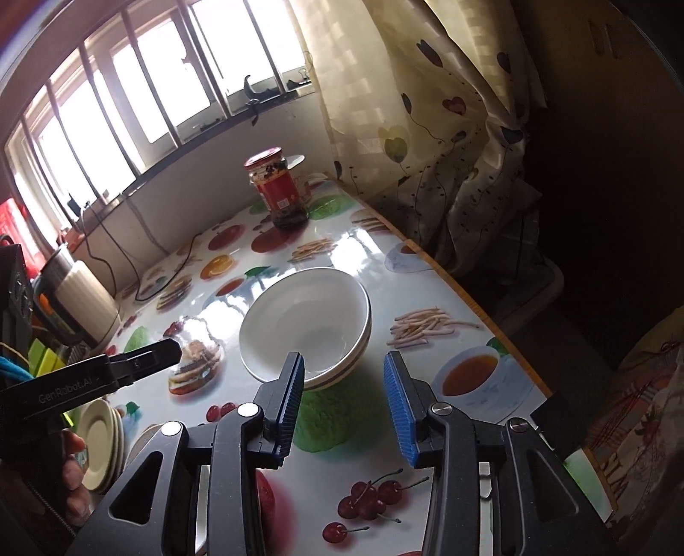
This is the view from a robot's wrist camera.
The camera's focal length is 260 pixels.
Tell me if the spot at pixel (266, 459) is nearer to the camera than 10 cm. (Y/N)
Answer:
Y
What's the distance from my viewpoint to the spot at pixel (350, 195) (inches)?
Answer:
18.3
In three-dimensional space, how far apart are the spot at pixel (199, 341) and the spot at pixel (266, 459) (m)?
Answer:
0.304
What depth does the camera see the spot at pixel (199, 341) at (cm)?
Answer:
31.3
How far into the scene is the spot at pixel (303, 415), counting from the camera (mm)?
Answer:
205
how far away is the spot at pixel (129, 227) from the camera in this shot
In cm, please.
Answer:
52.3
